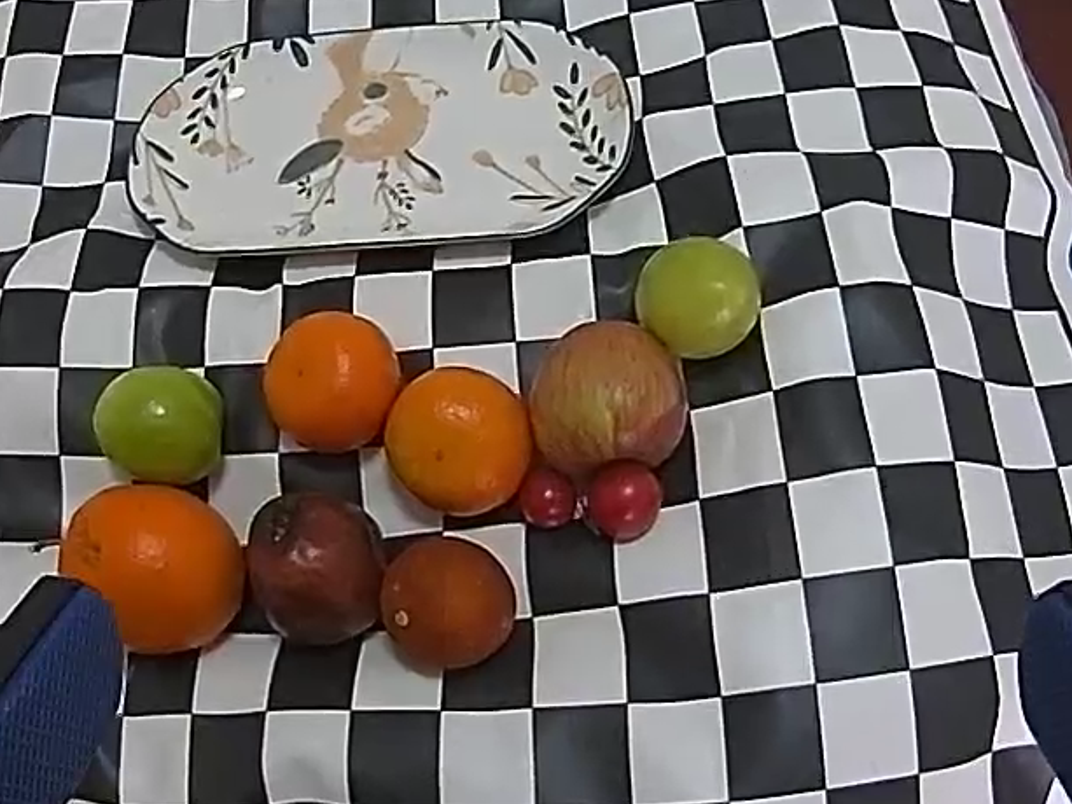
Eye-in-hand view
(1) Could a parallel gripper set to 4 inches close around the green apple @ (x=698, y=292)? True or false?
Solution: true
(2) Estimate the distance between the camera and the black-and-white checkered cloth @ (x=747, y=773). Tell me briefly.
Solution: 15.6 inches from the camera.
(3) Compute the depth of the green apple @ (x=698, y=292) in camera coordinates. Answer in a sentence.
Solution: Its depth is about 18.5 inches.
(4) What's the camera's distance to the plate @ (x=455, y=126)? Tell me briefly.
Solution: Maybe 23.6 inches.
